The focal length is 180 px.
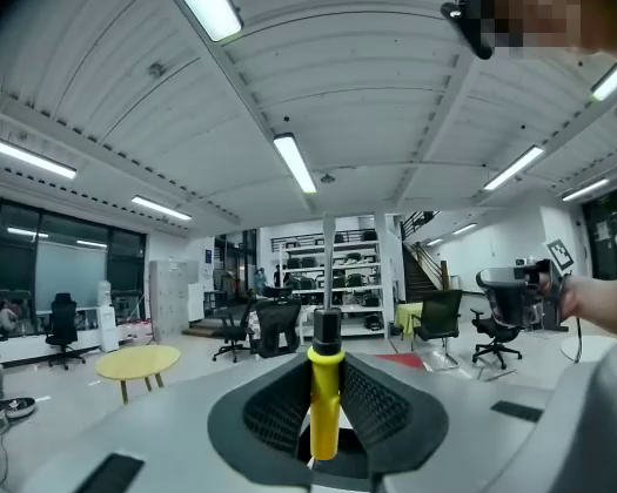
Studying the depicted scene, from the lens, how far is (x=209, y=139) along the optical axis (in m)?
1.917

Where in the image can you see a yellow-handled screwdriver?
(326, 399)

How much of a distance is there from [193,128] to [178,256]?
13.077ft

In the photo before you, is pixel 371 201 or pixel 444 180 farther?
pixel 371 201

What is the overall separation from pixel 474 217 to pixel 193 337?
8.432 m

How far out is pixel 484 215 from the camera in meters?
3.784

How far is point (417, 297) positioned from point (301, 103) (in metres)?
5.770

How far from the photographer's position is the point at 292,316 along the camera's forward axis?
76.28 inches

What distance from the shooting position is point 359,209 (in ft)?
12.805

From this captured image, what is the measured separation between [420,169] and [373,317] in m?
2.813

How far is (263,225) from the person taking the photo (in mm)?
4433

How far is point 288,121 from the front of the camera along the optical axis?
180.5cm

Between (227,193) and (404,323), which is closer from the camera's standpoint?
(404,323)

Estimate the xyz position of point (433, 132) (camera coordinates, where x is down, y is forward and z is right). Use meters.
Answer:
(-1.421, 1.660, 1.447)

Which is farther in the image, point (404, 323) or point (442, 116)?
point (404, 323)

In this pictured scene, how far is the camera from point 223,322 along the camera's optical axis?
8.079ft

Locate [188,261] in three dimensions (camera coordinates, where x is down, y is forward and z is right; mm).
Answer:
(346, 4434, -3312)

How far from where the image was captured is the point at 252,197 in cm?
353.3
